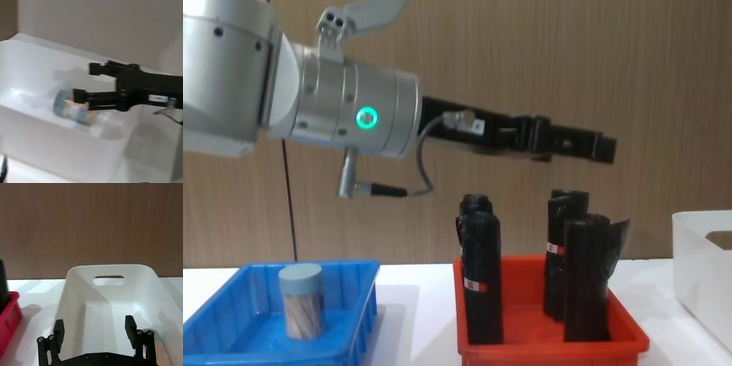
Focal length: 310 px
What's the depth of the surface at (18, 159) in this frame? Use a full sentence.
The depth of the surface at (18, 159) is 50.2 cm.
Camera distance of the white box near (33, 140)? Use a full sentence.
The range from the camera to the white box near (33, 140) is 45.9 cm.
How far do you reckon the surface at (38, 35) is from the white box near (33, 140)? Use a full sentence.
The white box near (33, 140) lies at a distance from the surface at (38, 35) of about 47.8 cm.
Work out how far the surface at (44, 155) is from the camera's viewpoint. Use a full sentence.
The distance between the camera and the surface at (44, 155) comes out to 47.0 cm.
